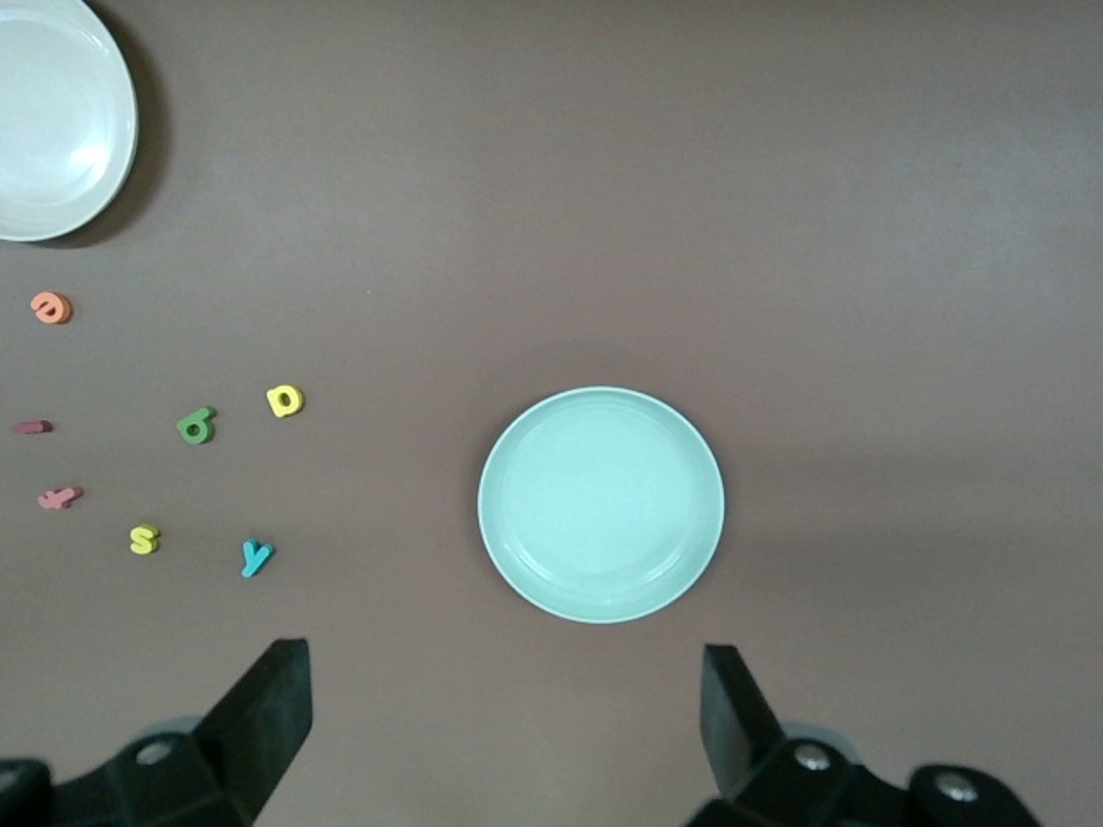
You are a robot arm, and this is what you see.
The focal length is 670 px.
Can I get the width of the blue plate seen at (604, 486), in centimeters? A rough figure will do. 20 cm
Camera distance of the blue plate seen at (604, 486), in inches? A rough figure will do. 22 in
